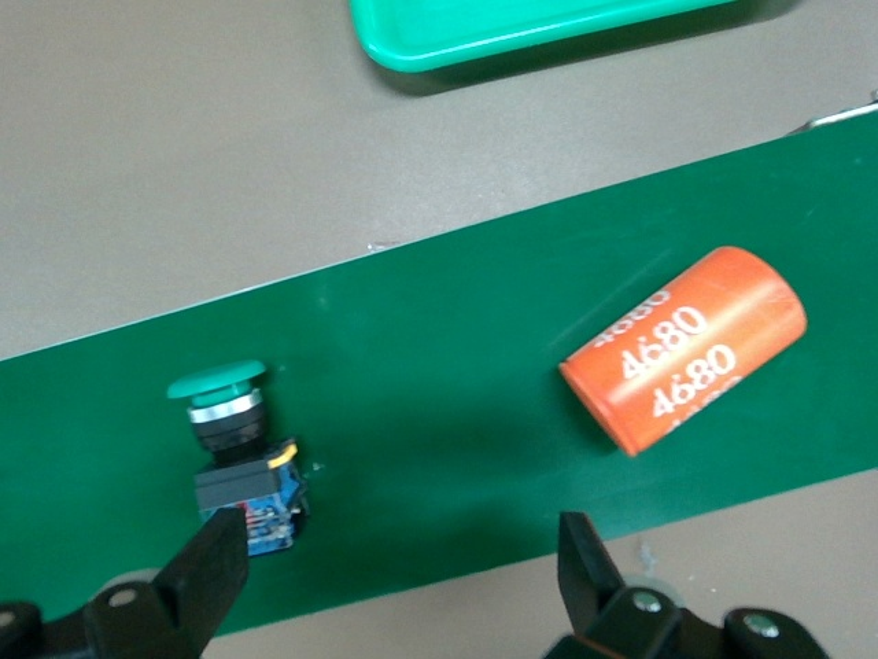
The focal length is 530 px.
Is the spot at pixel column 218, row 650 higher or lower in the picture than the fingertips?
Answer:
Lower
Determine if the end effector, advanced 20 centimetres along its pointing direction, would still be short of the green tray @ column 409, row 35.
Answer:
No
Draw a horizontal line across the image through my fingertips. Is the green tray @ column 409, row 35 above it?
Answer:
Yes
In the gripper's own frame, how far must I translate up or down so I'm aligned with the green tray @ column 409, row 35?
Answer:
Up 20.9 centimetres
